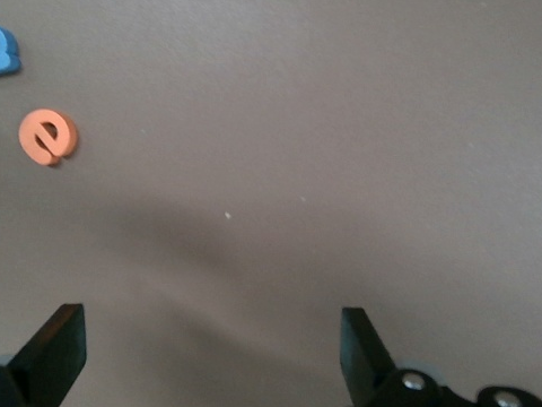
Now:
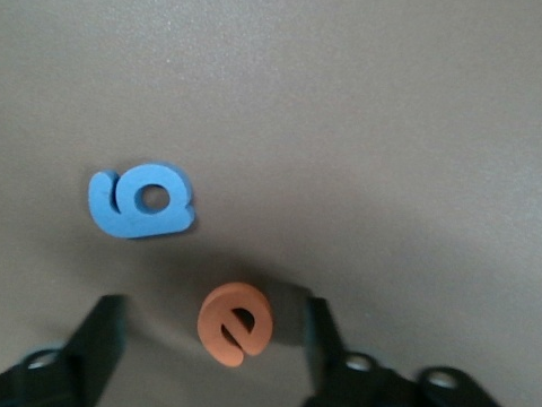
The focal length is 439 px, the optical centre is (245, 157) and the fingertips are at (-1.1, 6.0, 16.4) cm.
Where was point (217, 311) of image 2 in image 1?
[32, 125]
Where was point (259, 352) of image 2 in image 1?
[61, 152]
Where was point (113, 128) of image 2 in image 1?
out of view
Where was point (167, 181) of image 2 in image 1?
out of view
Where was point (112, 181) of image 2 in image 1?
out of view
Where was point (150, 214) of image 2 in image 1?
out of view
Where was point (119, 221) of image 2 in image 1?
out of view
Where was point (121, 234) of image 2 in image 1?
out of view
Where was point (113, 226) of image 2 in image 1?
out of view
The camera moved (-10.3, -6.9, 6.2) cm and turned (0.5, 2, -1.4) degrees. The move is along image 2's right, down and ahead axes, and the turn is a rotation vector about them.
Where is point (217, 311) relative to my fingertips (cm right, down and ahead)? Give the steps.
Same point in image 1: (32, 125)
Lens distortion: small
With the camera's turn undone = (32, 125) rotated by (-0.5, -2, 1.4) degrees = (14, 123)
Disparity in x = 14 - 217 = -203 px
Pixels from centre = 14 - 245 = -231 px
Depth = (focal length × move right - pixels from centre × move ahead) / disparity = (439 × (-10.3) - (-231) × 6.2) / (-203) = (-4521.7 - (-1432.2)) / (-203) = -3089.5 / (-203) = 15.2 cm
Right of the camera = (x - centre x) × depth / focal length = (217 - 245) × 15.2 / 439 = -1.0 cm
Down from the camera = (y - centre y) × depth / focal length = (311 - 157) × 15.2 / 439 = 5.3 cm
Offset = (right, down, depth) - fingertips = (-1.0, 5.3, 15.2) - (-1.1, 6.0, 16.4) = (0.1, -0.7, -1.2) cm
Between the fingers? yes
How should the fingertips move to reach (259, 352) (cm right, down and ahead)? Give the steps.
Same point in image 1: (61, 152)
Lens distortion: small
With the camera's turn undone = (61, 152) rotated by (-0.5, -2, 1.4) degrees = (43, 151)
Disparity in x = 43 - 259 = -216 px
Pixels from centre = 43 - 245 = -202 px
Depth = (focal length × move right - pixels from centre × move ahead) / disparity = (439 × (-10.3) - (-202) × 6.2) / (-216) = (-4521.7 - (-1252.4)) / (-216) = -3269.3 / (-216) = 15.1 cm
Right of the camera = (x - centre x) × depth / focal length = (259 - 245) × 15.1 / 439 = 0.5 cm
Down from the camera = (y - centre y) × depth / focal length = (352 - 157) × 15.1 / 439 = 6.7 cm
Offset = (right, down, depth) - fingertips = (0.5, 6.7, 15.1) - (-1.1, 6.0, 16.4) = (1.6, 0.7, -1.3) cm
Between the fingers? yes
